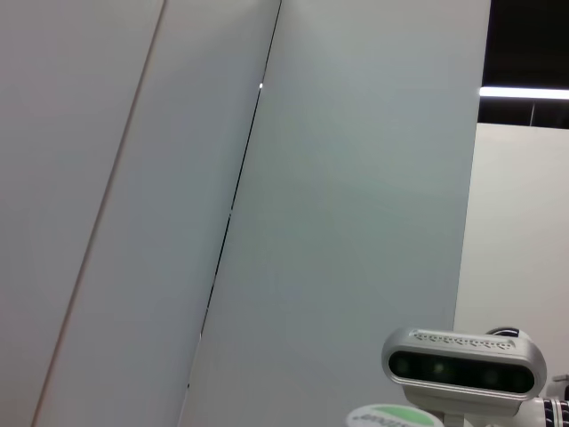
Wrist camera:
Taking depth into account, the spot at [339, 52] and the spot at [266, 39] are 0.14 meters apart.
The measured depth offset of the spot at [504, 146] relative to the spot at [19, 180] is 2.90 meters.
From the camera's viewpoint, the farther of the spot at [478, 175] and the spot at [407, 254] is the spot at [478, 175].
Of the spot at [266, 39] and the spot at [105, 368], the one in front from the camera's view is the spot at [105, 368].
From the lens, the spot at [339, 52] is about 1.04 meters away.
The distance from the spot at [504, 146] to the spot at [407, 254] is 2.77 meters.
